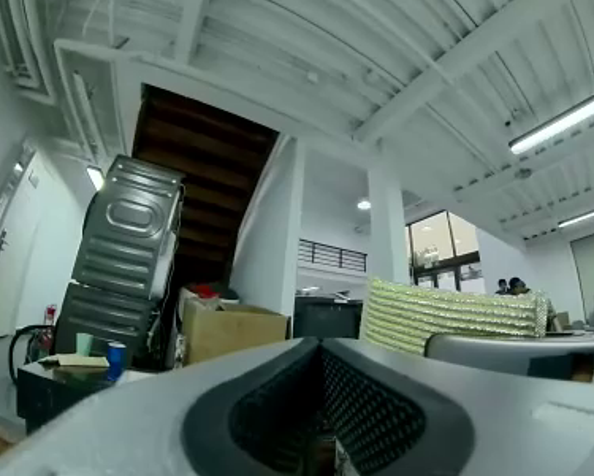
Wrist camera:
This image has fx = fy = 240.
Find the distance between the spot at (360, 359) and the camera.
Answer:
Somewhere near 9.2 cm.
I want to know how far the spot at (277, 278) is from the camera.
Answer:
I'd say 171.8 cm.
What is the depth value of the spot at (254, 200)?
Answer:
It's roughly 263.9 cm from the lens.
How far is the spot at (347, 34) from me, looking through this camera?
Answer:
Its depth is about 128.7 cm.
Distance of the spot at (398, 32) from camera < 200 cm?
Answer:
yes
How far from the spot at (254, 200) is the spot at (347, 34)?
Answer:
Roughly 185.2 cm in a straight line.
